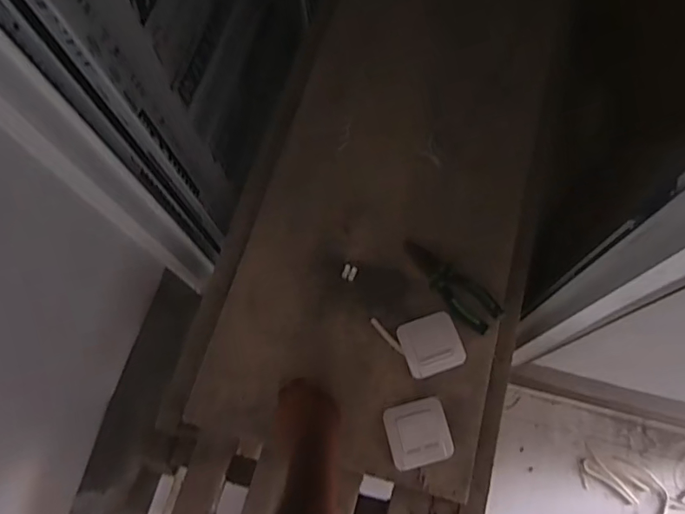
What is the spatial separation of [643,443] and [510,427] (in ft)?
1.069

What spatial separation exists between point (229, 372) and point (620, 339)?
0.885 meters

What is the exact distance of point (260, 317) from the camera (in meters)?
0.737

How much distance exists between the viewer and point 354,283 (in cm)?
76.7

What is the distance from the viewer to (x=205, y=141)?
0.872 meters

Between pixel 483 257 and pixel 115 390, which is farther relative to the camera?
pixel 115 390

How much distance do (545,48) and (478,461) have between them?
0.710m

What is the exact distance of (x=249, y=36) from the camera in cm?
91.7

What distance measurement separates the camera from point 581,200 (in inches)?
36.25

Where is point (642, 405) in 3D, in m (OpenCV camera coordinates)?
(0.673, 0.332, 1.127)

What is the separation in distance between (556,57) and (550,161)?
0.598 ft

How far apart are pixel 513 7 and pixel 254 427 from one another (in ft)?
2.702

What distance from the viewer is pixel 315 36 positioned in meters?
0.967

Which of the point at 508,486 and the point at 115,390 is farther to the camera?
the point at 508,486

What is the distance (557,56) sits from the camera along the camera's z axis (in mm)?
902

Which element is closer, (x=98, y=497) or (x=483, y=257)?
(x=483, y=257)

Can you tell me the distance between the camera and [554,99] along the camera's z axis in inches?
36.25

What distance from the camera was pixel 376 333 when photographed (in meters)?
0.735

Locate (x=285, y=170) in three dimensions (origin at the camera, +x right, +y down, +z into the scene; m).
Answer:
(-0.089, -0.135, 0.821)

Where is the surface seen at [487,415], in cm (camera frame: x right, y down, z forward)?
(19.4, 21.2, 68.4)

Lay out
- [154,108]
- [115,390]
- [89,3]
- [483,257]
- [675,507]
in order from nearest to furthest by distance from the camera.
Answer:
[89,3]
[154,108]
[483,257]
[115,390]
[675,507]

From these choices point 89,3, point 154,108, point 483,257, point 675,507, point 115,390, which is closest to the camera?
point 89,3

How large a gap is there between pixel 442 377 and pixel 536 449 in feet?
2.350
